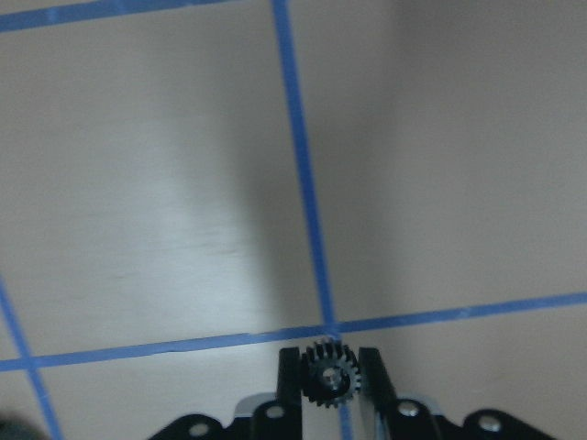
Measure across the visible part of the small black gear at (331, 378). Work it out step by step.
True size: about 2.3 cm
Edges: (331, 340), (331, 405)
Apparent size = 405 - 340 = 65 px
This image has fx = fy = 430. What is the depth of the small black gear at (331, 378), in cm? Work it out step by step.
Distance from the camera = focal length * true size / apparent size = 430 * 2.3 / 65 = 15.2 cm
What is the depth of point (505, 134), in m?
0.291
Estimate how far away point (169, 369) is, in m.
0.337
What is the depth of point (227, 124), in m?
0.284
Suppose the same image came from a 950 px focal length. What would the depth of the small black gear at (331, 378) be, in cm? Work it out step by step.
Distance from the camera = focal length * true size / apparent size = 950 * 2.3 / 65 = 33.6 cm
